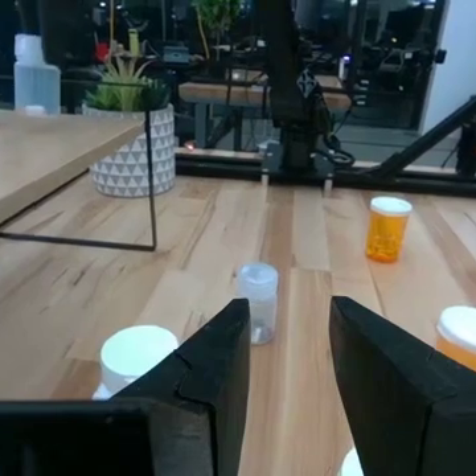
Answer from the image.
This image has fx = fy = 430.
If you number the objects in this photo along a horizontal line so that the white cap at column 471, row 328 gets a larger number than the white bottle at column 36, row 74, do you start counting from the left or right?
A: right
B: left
B
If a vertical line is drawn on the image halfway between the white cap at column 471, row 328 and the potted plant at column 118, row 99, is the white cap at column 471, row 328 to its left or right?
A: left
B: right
B
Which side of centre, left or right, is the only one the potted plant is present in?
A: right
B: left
B
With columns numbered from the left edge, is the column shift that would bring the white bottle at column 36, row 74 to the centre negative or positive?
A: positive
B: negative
A
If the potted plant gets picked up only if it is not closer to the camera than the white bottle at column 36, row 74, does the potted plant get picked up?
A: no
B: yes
B
